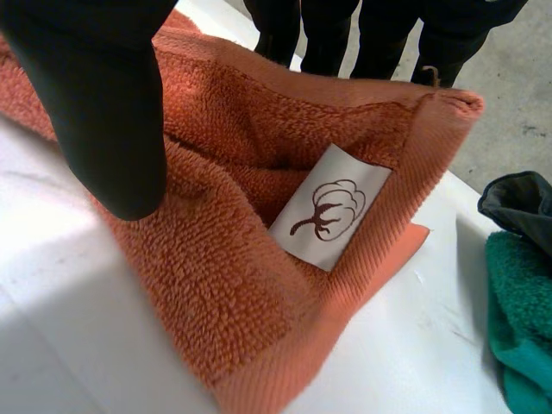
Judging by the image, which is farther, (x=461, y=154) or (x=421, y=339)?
(x=461, y=154)

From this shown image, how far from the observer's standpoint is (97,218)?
0.416 ft

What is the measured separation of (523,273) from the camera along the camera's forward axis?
0.189 meters

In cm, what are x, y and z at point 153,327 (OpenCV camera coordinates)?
(-3.8, 3.9, 10.8)

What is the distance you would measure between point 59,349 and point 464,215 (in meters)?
0.384

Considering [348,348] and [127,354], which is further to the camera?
[348,348]

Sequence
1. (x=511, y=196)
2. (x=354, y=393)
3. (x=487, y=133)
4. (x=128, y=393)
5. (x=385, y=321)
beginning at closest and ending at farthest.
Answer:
(x=128, y=393) < (x=354, y=393) < (x=385, y=321) < (x=511, y=196) < (x=487, y=133)

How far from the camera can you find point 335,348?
138 millimetres

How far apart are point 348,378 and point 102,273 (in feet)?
0.323

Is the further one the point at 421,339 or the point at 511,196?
the point at 511,196

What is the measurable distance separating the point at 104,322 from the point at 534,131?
1.822ft

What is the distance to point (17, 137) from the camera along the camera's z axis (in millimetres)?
135

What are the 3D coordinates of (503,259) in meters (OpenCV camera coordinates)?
(0.157, 0.037, 0.229)

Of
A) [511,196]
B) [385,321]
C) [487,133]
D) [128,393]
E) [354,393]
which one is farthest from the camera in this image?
[487,133]

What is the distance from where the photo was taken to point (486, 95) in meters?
0.471

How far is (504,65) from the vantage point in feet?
1.483

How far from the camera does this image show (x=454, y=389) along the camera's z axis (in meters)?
0.156

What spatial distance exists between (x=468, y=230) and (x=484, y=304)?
122mm

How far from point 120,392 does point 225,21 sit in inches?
19.25

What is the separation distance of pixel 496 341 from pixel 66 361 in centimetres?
20.1

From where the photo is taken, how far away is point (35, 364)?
3.38 inches

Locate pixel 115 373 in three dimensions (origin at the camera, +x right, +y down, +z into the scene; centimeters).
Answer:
(-4.4, 4.7, 9.3)

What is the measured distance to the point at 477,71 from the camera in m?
0.469
